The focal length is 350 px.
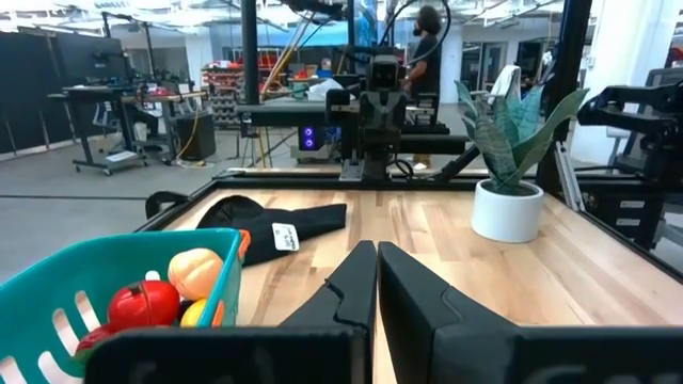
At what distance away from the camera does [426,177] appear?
2.623 ft

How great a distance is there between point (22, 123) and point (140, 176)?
67.20 inches

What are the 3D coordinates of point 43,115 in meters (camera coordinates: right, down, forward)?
(-3.595, -0.952, 4.074)

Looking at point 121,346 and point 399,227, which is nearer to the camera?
point 121,346

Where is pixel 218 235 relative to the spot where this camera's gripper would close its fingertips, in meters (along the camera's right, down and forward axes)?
(-0.142, 0.022, 0.250)

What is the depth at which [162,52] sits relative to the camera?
15.595 feet

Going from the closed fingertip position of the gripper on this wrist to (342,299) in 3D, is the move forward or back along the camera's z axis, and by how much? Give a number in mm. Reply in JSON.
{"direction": "back", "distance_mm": 42}

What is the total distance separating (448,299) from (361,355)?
0.036 metres

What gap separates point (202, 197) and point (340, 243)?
34.8 cm

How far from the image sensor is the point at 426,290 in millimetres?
72

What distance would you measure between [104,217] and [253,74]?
2264 mm

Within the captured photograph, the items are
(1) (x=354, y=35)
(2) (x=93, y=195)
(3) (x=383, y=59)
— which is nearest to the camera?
(3) (x=383, y=59)

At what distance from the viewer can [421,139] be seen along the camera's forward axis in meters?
1.008

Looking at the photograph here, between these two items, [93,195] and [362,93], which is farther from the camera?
[93,195]

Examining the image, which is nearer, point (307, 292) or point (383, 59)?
point (307, 292)

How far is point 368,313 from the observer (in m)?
0.063

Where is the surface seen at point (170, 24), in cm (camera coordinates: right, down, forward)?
(-237.1, -233.3, 465.1)

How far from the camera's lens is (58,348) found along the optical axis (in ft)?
0.947

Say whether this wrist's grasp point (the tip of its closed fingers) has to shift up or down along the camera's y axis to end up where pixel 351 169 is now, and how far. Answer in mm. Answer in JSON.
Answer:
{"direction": "up", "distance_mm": 82}

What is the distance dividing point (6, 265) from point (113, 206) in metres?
0.892

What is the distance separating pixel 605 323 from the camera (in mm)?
368

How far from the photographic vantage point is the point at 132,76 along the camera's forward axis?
4.083 metres

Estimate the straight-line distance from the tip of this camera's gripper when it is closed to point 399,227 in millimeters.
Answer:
504

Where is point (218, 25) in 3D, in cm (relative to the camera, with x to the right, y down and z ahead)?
(-177.1, -239.1, 480.7)

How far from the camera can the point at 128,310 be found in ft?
1.011

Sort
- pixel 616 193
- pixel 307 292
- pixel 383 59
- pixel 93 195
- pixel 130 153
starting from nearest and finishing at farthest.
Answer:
pixel 307 292
pixel 383 59
pixel 616 193
pixel 93 195
pixel 130 153

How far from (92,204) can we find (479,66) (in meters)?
4.626
